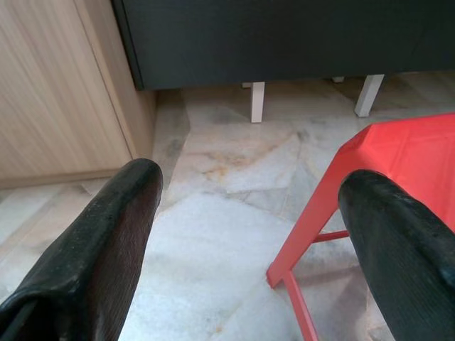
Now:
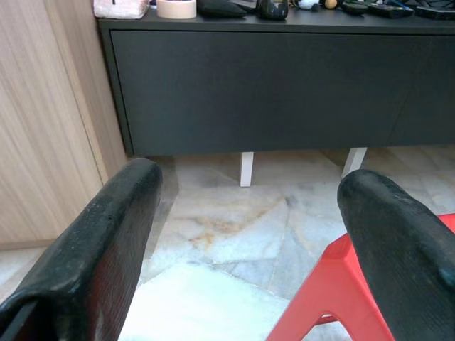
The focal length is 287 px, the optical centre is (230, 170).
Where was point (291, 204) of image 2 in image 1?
[302, 138]
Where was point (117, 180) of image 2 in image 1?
on the gripper
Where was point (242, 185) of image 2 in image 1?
[253, 121]
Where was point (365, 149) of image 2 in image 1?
[381, 78]
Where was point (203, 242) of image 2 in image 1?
[216, 175]
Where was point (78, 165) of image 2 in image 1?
[90, 95]
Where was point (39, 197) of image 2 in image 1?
[56, 129]
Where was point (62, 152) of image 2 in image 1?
[74, 80]
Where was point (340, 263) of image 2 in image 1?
[351, 154]
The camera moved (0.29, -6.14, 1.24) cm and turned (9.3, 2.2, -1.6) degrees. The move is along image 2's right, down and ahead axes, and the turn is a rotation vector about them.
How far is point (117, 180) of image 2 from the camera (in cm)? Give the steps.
Same point in image 1: it moves with the camera, so can't triangulate
Estimated depth ~ 8.2 cm
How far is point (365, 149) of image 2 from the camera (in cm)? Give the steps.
Same point in image 1: (381, 78)
Lens distortion: small
Corrected for the turn = (381, 78) rotated by (-9.3, -2.2, 1.6) degrees = (364, 132)
Parallax in y = 132 - 149 = -17 px
Pixels from centre = 132 - 170 = -38 px
Depth = (focal length * move down - pixels from centre * move ahead) / parallax = (287 * (-6.14) - (-38) * 1.24) / (-17) = (-1762.18 - (-47.12)) / (-17) = -1715.06 / (-17) = 100.9 cm
